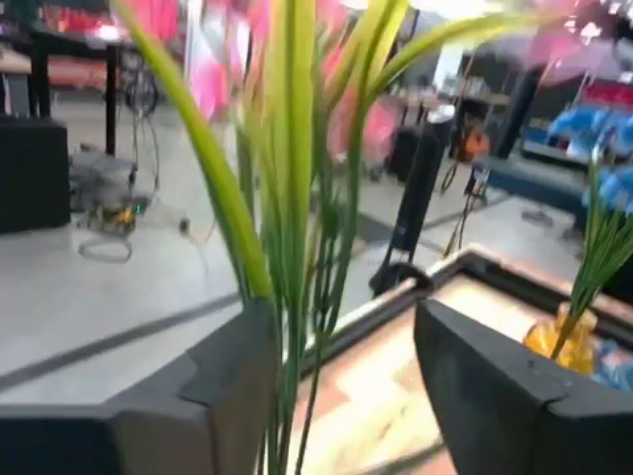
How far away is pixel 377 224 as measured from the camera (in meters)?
3.335

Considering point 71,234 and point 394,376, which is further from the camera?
point 71,234

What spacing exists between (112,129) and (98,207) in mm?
794

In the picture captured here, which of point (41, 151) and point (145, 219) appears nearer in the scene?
point (41, 151)

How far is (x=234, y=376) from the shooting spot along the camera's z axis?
0.067 meters

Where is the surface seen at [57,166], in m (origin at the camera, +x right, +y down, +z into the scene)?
(-1.372, -0.373, 2.218)

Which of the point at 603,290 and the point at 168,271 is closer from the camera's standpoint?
the point at 603,290

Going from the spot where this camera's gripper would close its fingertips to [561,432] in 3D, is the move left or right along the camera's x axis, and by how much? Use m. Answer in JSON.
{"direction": "right", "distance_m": 0.024}

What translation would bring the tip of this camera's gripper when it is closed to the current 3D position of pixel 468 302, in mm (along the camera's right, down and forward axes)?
(224, 80, 544)

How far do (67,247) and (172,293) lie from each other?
69.7 centimetres

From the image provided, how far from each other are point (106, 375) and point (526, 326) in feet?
4.661

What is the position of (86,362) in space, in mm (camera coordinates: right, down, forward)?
(-844, 457, 1533)

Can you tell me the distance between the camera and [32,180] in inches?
84.92

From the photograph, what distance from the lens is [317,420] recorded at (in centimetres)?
39.2

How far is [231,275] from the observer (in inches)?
90.24

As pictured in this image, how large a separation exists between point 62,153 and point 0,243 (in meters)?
0.553

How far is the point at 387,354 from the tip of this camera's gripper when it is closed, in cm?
41.7

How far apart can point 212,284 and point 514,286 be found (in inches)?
67.04

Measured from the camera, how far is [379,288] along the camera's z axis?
666 mm

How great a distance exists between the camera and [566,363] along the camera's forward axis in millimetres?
400

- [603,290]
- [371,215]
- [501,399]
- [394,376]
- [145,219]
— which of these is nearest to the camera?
[501,399]

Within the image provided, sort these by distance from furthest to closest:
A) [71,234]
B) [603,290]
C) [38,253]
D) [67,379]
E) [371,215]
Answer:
[371,215]
[71,234]
[38,253]
[67,379]
[603,290]

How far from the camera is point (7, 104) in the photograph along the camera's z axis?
2.267 meters

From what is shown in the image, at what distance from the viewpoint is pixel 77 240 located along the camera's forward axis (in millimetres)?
2302

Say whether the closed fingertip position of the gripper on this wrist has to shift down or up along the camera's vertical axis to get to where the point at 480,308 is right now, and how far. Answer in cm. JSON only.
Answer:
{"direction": "down", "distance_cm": 8.7}

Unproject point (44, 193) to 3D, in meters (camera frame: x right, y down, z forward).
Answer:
(-1.452, -0.235, 2.231)

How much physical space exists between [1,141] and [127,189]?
1.034 meters
